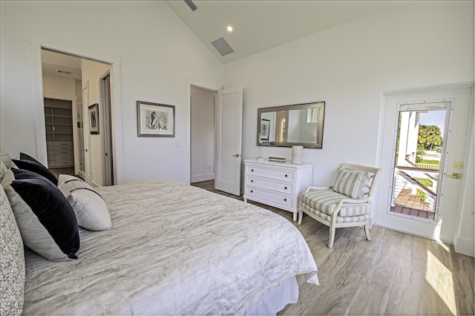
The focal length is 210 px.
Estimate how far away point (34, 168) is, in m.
1.515
